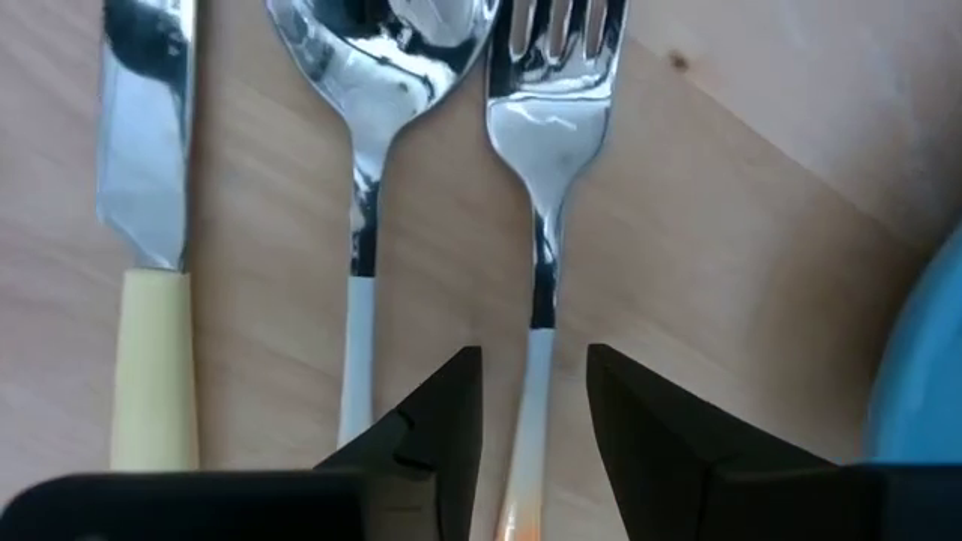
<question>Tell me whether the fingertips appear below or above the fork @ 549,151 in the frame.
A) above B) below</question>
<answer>B</answer>
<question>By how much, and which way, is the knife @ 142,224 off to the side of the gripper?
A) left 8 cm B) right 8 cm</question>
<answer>A</answer>
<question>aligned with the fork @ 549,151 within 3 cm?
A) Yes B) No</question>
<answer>B</answer>
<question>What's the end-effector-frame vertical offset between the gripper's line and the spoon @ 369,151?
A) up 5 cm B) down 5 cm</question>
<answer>A</answer>
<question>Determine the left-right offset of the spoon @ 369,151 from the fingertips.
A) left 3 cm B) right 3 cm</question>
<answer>A</answer>
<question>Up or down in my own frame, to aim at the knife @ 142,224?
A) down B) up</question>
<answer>B</answer>
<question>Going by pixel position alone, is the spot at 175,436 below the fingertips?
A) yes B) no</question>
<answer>A</answer>
